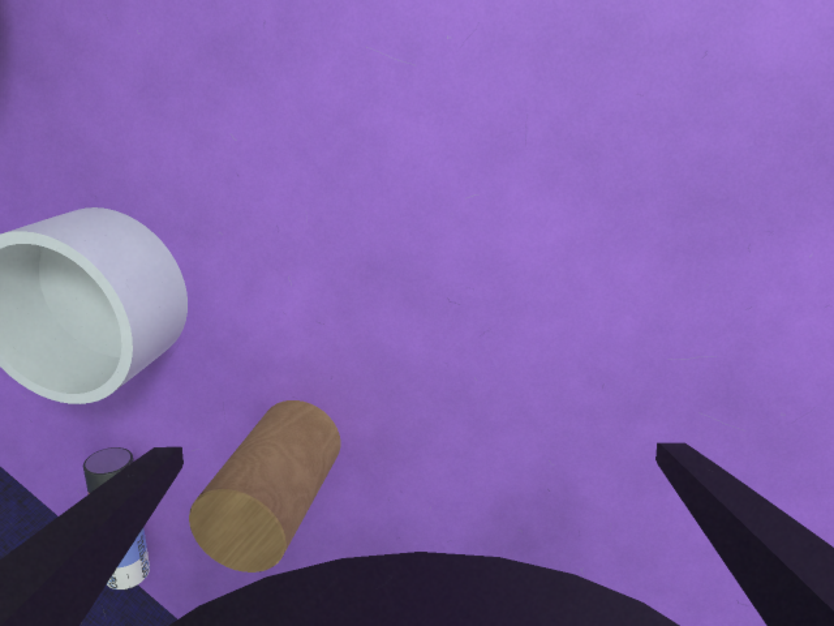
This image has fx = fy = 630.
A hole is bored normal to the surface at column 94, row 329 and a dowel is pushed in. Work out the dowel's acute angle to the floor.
About 90 degrees
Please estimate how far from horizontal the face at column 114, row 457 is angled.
About 90 degrees
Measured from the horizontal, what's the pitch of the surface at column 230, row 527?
About 0 degrees
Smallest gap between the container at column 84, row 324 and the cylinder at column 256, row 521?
About 0.049 m
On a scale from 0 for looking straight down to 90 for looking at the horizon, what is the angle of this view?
About 26 degrees
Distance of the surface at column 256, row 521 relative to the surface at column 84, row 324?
About 0.121 m
